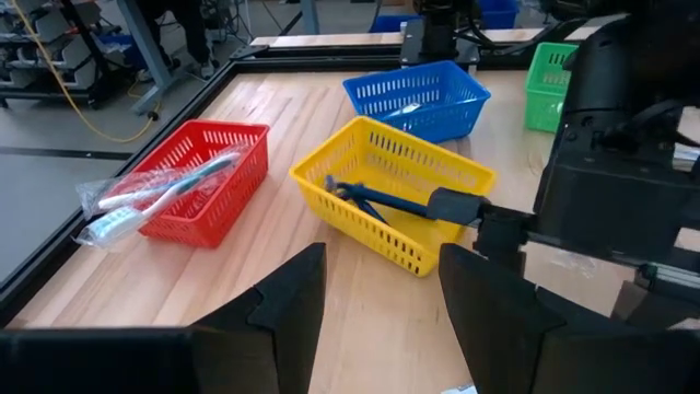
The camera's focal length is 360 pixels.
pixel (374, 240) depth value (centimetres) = 30
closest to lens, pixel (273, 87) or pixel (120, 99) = pixel (273, 87)
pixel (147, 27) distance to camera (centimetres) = 237
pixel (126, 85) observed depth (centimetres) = 272
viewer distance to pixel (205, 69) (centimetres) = 280
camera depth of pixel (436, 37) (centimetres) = 55
